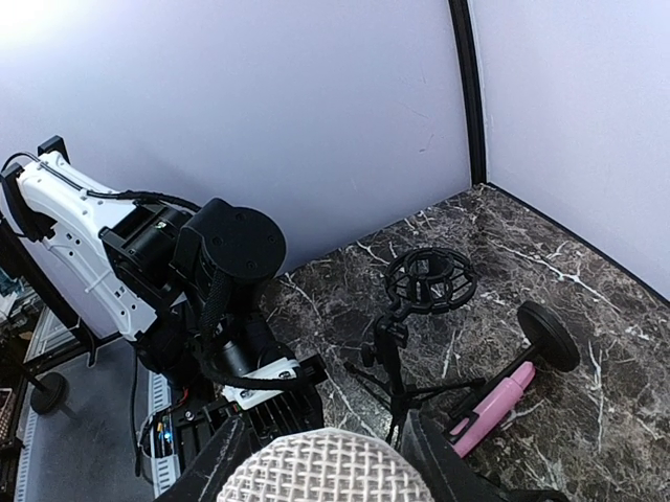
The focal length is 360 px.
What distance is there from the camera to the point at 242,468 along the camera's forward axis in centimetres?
6.9

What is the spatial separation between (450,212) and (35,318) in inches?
49.98

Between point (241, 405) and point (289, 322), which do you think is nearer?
point (241, 405)

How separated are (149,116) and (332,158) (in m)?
0.357

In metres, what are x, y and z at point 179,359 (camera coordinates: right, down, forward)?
(-0.224, 0.165, 0.503)

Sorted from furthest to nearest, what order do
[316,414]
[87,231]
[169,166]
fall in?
[169,166] > [87,231] > [316,414]

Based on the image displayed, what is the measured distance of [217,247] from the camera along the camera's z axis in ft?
0.728

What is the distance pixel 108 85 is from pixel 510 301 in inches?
29.44

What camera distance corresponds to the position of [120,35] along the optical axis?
44.3 centimetres

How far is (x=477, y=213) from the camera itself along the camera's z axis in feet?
2.337

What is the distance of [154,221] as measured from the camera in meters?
0.291

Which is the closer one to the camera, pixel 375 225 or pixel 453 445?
pixel 453 445

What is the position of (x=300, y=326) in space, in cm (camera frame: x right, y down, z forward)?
(-4.2, 12.8, 60.4)

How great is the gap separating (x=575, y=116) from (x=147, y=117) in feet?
2.427

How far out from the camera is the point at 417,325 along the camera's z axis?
1.767ft

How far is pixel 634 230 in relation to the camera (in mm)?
455

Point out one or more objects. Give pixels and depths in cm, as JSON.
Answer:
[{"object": "tripod", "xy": [430, 279], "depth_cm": 34.1}]

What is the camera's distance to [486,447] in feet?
1.183
